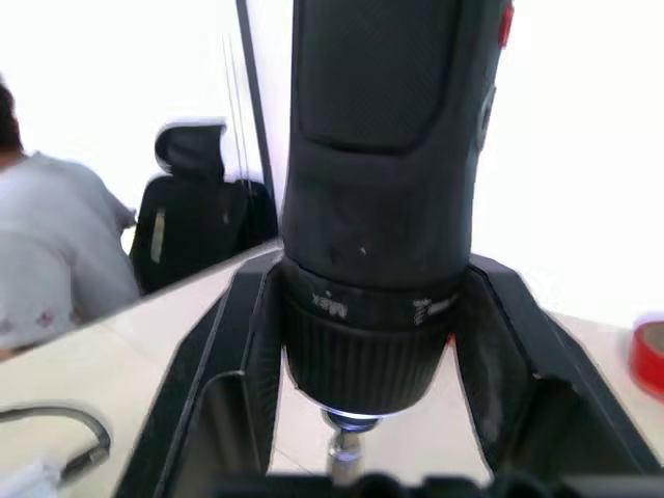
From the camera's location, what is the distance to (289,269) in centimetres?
7.9

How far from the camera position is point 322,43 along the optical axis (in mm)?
64

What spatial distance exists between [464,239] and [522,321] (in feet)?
0.057

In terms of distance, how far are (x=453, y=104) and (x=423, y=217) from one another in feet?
0.059

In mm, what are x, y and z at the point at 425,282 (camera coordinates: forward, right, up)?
(72, 16, -7)

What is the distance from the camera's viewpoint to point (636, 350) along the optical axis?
0.429m

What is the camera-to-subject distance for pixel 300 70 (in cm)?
6.8

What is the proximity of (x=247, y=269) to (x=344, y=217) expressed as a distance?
0.99 inches

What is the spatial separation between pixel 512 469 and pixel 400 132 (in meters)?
0.057

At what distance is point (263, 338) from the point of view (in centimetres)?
6.6

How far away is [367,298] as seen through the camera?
2.84 inches

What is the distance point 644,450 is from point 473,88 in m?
0.055

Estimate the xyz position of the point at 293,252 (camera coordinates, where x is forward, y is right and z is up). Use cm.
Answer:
(7.9, -0.8, -0.2)

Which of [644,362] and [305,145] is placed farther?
[644,362]

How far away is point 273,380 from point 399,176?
0.042 meters

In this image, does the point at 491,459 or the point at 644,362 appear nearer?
the point at 491,459

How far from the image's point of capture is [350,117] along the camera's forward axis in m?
0.064

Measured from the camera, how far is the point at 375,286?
0.071 metres

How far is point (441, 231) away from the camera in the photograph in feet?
0.229

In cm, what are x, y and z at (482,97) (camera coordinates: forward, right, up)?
(6.4, 2.3, 2.3)
